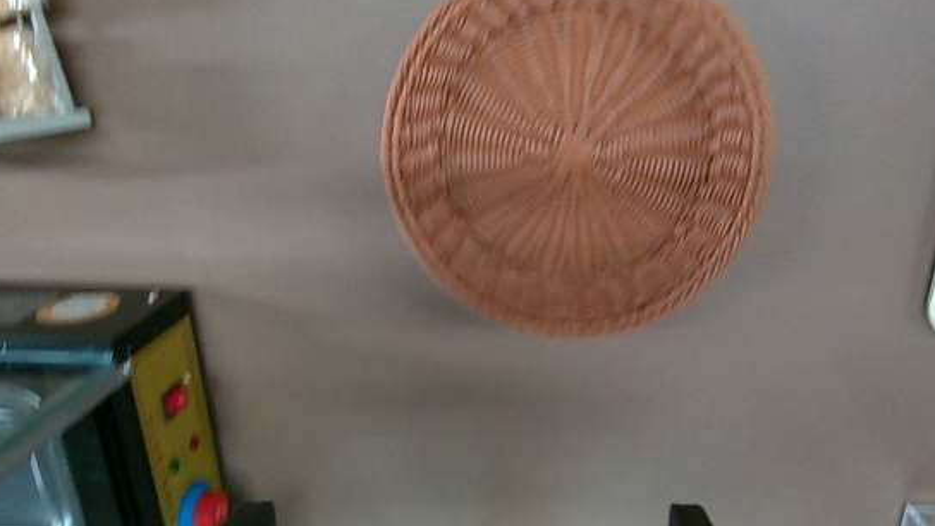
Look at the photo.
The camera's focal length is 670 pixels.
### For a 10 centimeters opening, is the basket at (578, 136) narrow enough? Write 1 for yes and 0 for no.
0

